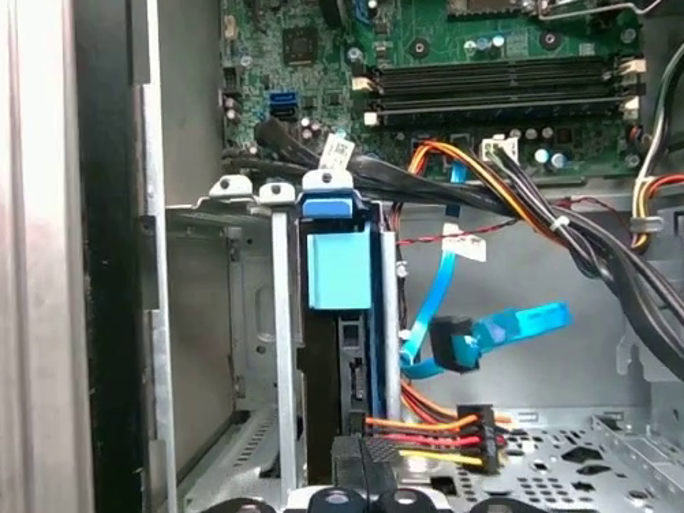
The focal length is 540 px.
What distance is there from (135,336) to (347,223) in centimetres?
8.1

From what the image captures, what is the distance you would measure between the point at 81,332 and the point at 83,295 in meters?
0.210

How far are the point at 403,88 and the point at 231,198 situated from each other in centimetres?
16.3

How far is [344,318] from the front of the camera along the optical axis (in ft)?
0.630

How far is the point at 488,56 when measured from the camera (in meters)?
0.318

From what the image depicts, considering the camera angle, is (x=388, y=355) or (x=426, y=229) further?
(x=426, y=229)

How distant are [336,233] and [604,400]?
23.9 cm

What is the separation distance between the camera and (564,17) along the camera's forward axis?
307 mm

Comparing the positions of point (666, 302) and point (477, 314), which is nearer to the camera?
point (666, 302)

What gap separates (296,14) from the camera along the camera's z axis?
1.071ft

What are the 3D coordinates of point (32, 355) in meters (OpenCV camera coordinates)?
(-0.214, 0.068, 0.365)

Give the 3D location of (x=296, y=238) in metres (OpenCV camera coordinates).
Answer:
(-0.016, -0.007, 0.194)

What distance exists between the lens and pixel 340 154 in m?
0.254

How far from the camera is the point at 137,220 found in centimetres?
17.8

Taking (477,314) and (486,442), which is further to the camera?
(477,314)

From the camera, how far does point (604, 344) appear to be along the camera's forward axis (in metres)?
0.335

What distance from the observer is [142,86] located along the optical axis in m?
0.179

